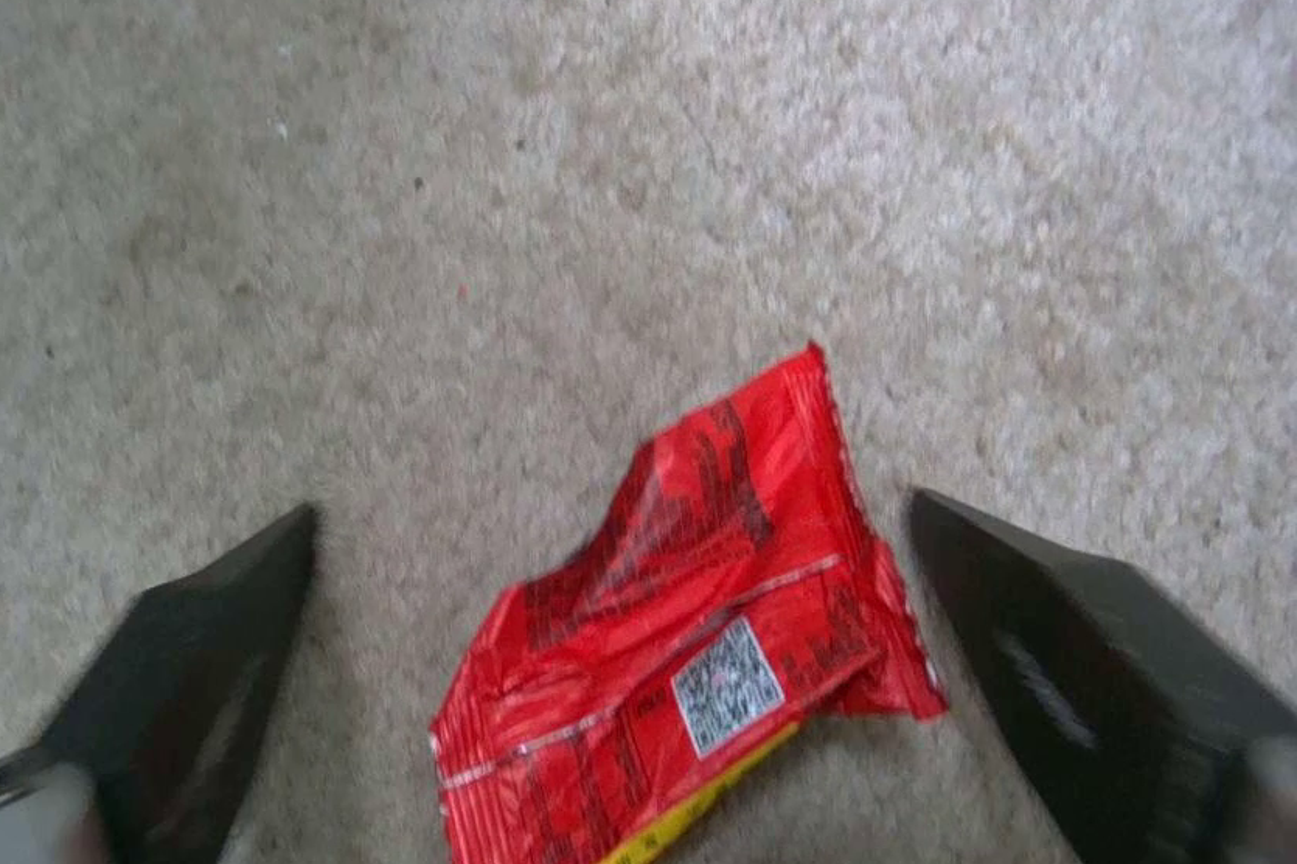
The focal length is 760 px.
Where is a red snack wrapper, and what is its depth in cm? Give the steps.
Position in the image: (676, 654)
Endpoints: (440, 798), (872, 528)
Size in pixels = √((872 − 440)² + (798 − 528)²) = 509 px
True size ≈ 6.5 cm
Distance = focal length × true size ÷ size in pixels = 760 × 6.5 ÷ 509 = 9.7 cm
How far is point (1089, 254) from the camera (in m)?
0.13
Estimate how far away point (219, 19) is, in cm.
14.0
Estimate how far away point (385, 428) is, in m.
0.12
